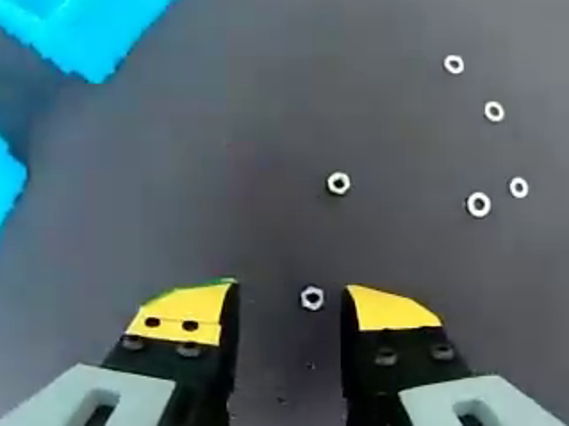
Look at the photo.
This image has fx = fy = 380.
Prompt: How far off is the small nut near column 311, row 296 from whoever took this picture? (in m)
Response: 0.14 m

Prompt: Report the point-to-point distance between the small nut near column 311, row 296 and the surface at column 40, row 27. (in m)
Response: 0.16 m

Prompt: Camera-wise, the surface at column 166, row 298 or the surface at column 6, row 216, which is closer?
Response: The surface at column 166, row 298

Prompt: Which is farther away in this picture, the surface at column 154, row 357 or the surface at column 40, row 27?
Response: The surface at column 40, row 27

